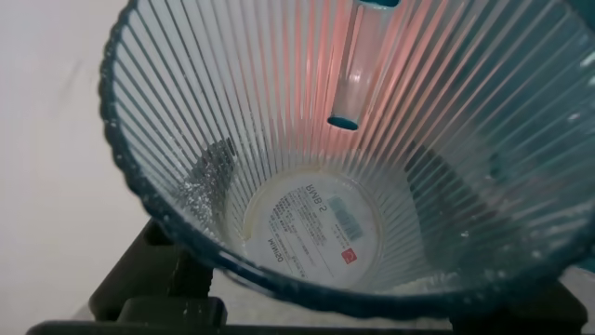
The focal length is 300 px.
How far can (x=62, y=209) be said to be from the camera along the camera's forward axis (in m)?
0.344

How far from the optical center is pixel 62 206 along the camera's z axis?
0.344 m

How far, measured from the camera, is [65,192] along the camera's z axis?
13.47 inches

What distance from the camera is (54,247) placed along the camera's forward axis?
34.5 centimetres

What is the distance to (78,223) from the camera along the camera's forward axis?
1.133ft

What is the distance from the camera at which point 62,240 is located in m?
0.345
